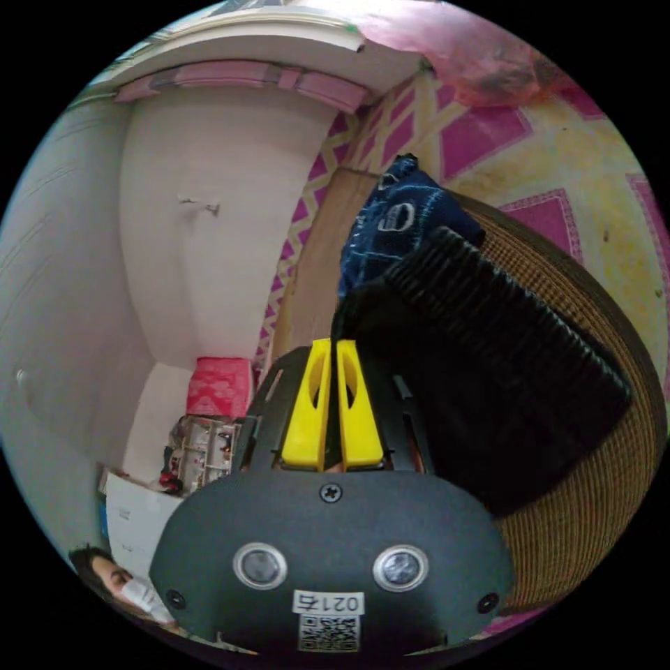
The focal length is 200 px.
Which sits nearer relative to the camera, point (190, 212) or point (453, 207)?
point (453, 207)

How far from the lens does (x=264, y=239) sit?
196.4 centimetres

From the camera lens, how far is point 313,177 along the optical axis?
1.54m

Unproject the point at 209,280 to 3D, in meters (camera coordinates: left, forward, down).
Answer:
(1.606, 2.199, -0.762)

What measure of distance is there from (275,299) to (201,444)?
2.79 meters

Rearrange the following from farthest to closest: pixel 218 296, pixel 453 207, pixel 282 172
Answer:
1. pixel 218 296
2. pixel 282 172
3. pixel 453 207

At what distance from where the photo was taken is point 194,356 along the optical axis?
3.22 meters

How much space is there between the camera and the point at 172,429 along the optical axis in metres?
2.45

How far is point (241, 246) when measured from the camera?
1974 millimetres

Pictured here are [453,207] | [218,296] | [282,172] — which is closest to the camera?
[453,207]

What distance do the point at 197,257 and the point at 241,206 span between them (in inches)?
33.02

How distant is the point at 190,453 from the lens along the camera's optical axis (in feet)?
8.19

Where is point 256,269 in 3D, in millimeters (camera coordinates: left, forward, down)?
(932, 2210, -850)

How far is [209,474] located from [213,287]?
2939 mm

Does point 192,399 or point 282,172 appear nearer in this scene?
point 282,172

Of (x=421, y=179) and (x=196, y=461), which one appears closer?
(x=421, y=179)

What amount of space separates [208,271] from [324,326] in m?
2.15

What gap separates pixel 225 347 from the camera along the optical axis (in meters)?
3.16

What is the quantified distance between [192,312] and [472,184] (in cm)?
327.7

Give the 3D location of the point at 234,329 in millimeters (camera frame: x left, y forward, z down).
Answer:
(1541, 2875, -160)

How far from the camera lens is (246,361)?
3380 mm

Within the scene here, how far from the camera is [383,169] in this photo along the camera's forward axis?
581mm

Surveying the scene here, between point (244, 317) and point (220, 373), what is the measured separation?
4.103 feet
